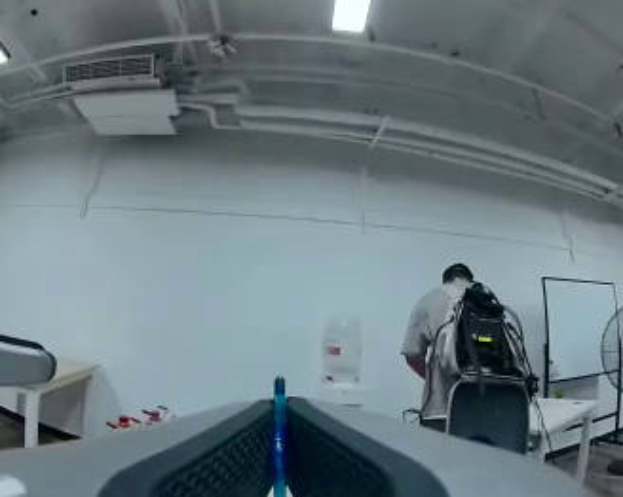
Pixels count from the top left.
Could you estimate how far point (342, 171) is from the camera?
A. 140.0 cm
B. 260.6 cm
B. 260.6 cm

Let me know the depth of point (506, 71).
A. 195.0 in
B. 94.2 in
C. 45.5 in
B. 94.2 in

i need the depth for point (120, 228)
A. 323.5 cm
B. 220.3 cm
B. 220.3 cm

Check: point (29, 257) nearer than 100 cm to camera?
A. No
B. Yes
A. No

